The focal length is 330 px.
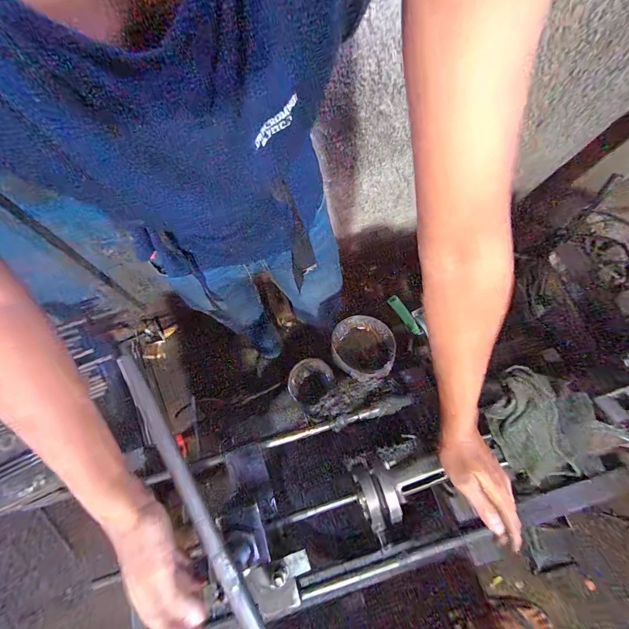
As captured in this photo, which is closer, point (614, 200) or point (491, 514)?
point (491, 514)

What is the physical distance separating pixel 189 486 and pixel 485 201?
38.0 cm

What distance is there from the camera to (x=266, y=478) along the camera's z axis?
508 mm

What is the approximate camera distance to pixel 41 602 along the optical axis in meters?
1.048

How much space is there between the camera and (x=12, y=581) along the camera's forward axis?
3.383ft

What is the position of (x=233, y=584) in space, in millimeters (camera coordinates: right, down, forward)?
(-76, 251, 307)

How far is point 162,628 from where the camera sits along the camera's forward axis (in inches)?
11.66

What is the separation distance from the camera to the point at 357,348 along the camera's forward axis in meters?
0.624

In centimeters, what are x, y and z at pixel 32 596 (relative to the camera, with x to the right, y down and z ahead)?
(-89.4, 89.4, 104.6)

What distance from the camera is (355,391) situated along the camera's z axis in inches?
22.36

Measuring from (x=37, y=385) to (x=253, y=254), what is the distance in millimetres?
356

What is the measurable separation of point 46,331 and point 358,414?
16.71 inches

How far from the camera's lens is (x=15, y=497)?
32.74 inches

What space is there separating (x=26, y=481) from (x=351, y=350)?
35.70 inches

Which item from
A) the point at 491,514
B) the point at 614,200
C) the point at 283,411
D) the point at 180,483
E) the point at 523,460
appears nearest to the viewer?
the point at 180,483

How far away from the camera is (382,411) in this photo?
21.34 inches

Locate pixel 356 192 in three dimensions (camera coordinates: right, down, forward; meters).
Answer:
(0.135, -0.393, 1.067)

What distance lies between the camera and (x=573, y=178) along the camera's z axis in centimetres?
117.7

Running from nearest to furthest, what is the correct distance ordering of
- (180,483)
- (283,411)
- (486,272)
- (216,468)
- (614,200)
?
(486,272) < (180,483) < (216,468) < (283,411) < (614,200)

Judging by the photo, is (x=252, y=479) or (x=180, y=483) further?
(x=252, y=479)

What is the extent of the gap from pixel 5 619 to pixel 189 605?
128.6 centimetres

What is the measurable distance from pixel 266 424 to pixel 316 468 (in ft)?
0.372

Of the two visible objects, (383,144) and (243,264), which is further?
(383,144)
